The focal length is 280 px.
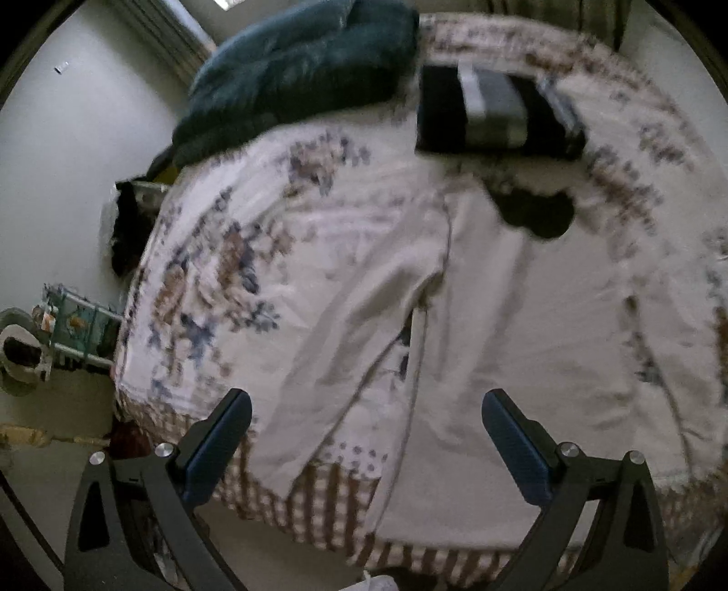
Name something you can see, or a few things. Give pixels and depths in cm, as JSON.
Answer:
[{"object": "pale beige long-sleeved garment", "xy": [523, 318], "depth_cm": 34.0}, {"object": "floral cover", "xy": [237, 255], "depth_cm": 53.8}, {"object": "dark teal blanket", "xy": [300, 77], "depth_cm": 53.8}]

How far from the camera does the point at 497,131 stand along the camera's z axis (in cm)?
35.2

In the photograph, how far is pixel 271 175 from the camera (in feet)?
1.955

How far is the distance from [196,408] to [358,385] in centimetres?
31.6

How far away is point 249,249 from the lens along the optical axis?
1.743ft

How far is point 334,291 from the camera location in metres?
0.440

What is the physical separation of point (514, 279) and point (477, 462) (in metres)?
0.255

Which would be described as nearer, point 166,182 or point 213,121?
point 213,121

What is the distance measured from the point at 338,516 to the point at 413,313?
30.9cm

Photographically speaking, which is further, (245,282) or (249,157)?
(249,157)

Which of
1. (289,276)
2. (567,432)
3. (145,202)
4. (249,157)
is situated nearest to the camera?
(567,432)

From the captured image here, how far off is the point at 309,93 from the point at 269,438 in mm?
765

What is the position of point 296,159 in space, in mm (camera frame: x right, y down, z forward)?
(-161, -351, 582)

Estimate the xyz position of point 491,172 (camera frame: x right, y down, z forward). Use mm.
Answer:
(221, -235, 410)

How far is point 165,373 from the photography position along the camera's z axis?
497 mm

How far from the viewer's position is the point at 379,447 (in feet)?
1.097

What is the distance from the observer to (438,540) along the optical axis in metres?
0.251

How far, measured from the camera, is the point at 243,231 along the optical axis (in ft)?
1.836
